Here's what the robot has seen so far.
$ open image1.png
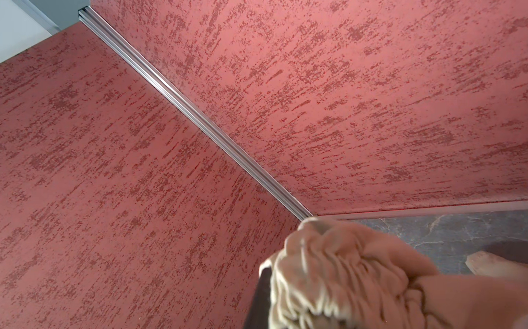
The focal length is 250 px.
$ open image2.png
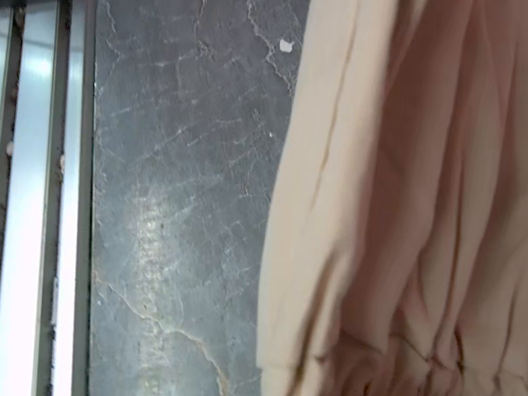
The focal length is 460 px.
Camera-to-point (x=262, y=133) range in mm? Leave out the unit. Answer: 243
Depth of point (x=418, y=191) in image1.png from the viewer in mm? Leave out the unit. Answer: 582
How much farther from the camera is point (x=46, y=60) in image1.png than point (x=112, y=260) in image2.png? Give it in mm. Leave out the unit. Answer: 406
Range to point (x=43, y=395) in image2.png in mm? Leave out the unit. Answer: 215
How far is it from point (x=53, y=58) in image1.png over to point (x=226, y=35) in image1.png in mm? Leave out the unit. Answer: 483
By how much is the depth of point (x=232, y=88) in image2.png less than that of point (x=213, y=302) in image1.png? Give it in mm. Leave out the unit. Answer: 495
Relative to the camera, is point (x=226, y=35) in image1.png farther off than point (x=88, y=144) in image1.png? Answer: No
